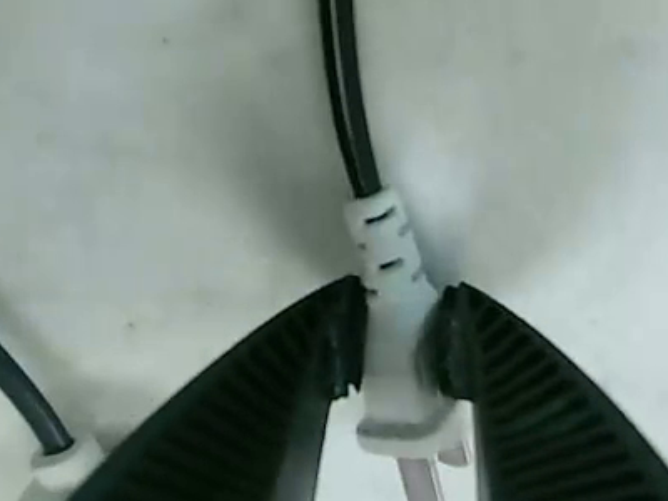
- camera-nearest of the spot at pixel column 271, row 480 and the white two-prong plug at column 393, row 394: the spot at pixel column 271, row 480
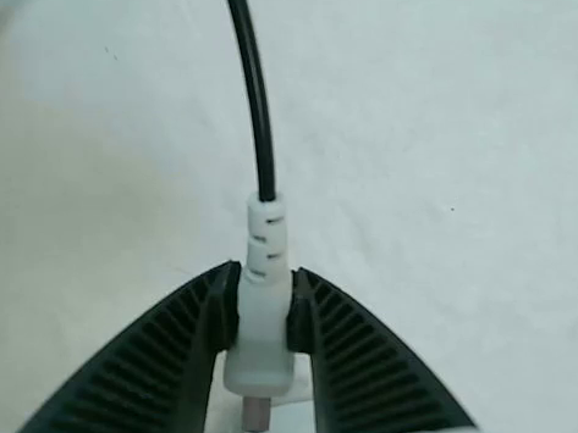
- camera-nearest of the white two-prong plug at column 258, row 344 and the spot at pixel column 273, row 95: the white two-prong plug at column 258, row 344
